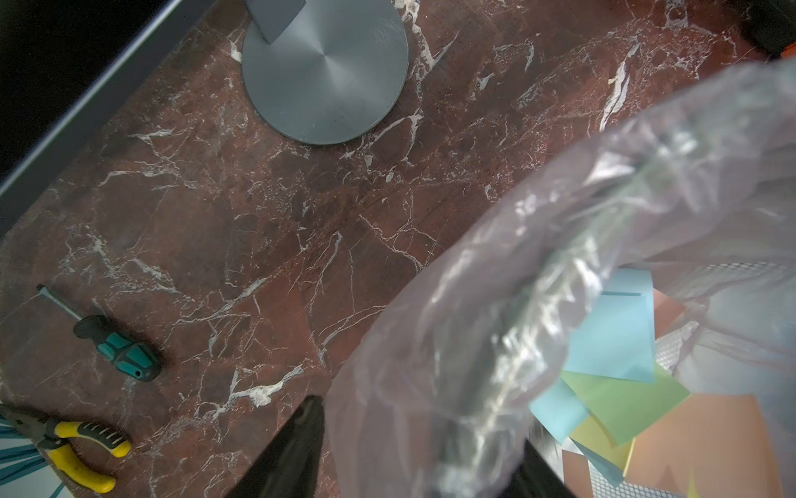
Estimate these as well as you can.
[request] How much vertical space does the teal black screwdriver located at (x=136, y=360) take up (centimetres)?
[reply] 3.0 centimeters.
